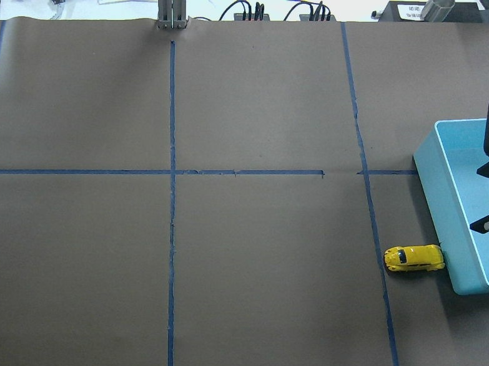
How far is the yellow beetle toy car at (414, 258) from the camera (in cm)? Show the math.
True size ≈ 10.5 cm
Edge pixels: (384, 259), (443, 256)
Apparent size = √((443 - 384)² + (259 - 256)²) = 59 px
Focal length ≈ 440 px
Distance from the camera = focal length · true size / apparent size = 440 · 10.5 / 59 = 78.3 cm
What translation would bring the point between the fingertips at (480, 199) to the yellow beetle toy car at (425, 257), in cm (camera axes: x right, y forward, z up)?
2.3, 18.1, -9.5
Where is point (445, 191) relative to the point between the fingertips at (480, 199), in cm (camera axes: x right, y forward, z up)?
6.5, 19.0, 2.6
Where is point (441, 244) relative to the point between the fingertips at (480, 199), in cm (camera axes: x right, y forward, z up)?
7.3, 21.7, -7.4
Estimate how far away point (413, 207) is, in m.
0.871
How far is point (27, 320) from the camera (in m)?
0.789
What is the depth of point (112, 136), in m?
0.927
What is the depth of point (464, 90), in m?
0.977
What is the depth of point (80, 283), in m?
0.817
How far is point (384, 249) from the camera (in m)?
0.838
